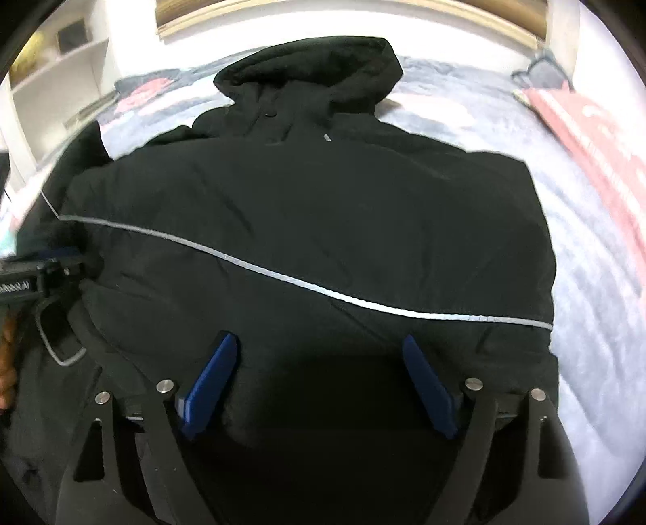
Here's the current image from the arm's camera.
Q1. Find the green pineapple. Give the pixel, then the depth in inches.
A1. Not in view.

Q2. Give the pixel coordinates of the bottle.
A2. No bottle in this image.

Q3. Estimate the real-world distance between the hood located at [311, 68] and the point at [243, 287].
A3. 12.8 inches.

